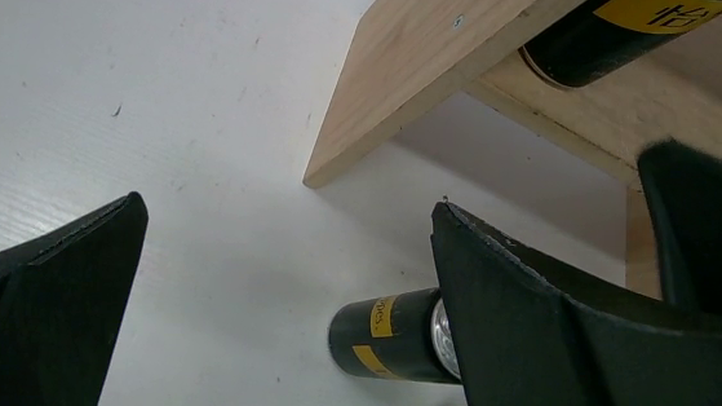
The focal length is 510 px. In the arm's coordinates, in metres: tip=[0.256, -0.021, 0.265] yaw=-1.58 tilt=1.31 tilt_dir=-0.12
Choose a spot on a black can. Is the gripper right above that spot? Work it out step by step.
Black can: pixel (393, 338)
Spot straight below the gripper: (160, 302)
Offset right in the image ≈ 0.129 m
Offset up in the image ≈ -0.025 m
Image right, in the arm's axes = (cos(yaw), sin(yaw)) = (cos(-1.58), sin(-1.58)) = (-0.009, -1.000)
Image up, in the arm's axes = (-sin(yaw), cos(yaw)) = (1.000, -0.009)
Move = offset right · image right + offset up · image up = 0.129 · (-0.009, -1.000) + (-0.025) · (1.000, -0.009) = (-0.026, -0.129) m
Goal = tip + move = (0.256, -0.021) + (-0.026, -0.129) = (0.230, -0.150) m
Distance to move = √((-0.026)² + (-0.129)²) = 0.132 m
Lined up (within 0.02 m)? 0.132 ≥ 0.02, so no
